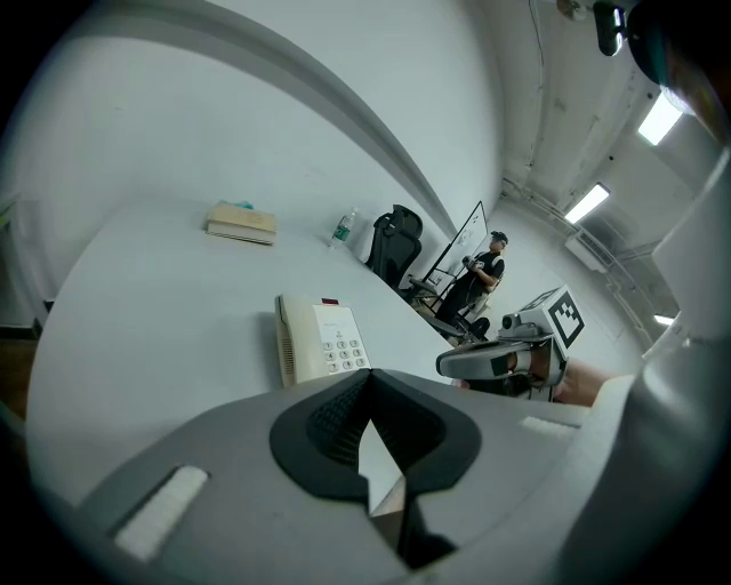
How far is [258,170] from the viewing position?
2.182ft

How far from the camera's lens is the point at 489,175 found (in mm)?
2126

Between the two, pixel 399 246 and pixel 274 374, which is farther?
pixel 399 246

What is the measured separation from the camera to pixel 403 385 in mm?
81

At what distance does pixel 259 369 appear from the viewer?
0.753 ft

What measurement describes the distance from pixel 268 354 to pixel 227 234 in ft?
1.384

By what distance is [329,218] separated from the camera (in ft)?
3.802

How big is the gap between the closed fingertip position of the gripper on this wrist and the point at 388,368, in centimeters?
31.3

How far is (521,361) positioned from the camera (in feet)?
0.470

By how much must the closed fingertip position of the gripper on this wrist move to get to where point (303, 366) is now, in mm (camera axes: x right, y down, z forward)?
(-96, 50, 104)

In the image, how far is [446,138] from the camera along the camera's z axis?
1.144 meters

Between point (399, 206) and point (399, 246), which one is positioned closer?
point (399, 206)

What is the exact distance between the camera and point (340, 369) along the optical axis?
266 mm

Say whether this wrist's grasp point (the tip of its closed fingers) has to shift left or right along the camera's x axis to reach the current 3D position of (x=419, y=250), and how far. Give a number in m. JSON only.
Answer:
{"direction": "right", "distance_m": 0.365}

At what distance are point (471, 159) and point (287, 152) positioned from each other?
79.55 inches

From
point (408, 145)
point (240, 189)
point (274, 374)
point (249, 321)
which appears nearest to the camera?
point (274, 374)

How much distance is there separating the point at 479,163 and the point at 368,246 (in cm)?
191.1

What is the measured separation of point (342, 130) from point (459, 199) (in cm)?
185.4

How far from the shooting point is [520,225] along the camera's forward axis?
3.043 meters

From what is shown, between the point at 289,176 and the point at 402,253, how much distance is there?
897 mm

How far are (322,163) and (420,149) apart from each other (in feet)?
2.574

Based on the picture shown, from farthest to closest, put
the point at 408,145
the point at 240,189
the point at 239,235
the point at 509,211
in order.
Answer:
the point at 509,211 → the point at 408,145 → the point at 240,189 → the point at 239,235

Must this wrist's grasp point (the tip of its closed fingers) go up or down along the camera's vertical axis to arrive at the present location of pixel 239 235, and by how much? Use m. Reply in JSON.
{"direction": "up", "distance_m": 0.224}

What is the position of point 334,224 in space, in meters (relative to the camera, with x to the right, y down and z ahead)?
(-0.251, -0.485, 1.218)

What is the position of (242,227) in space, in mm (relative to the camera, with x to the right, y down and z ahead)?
(-389, -193, 450)

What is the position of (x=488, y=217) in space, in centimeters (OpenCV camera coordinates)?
(281.7, -169.4, 338.9)

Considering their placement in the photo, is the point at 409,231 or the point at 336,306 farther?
the point at 409,231
